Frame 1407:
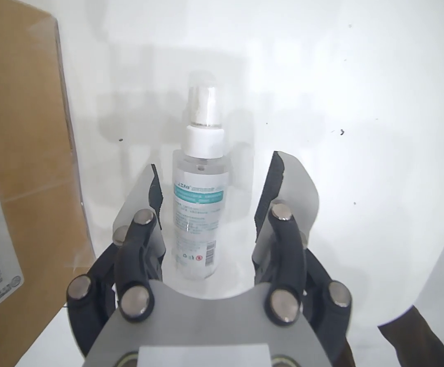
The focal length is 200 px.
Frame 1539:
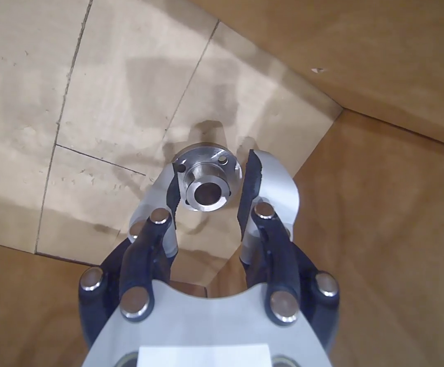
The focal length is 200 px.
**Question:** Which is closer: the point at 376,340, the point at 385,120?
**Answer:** The point at 376,340 is closer to the camera.

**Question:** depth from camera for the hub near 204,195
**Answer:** The depth is 132 millimetres.

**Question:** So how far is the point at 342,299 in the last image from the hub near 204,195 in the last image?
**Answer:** They're about 98 millimetres apart.

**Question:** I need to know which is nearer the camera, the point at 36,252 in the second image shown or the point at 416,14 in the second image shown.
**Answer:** Looks like the point at 416,14 in the second image shown.

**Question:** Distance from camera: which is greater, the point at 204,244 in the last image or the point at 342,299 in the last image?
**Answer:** It would be the point at 204,244 in the last image.

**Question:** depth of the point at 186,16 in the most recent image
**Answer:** I'd estimate 97 millimetres.

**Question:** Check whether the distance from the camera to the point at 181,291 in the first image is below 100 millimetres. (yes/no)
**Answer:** no

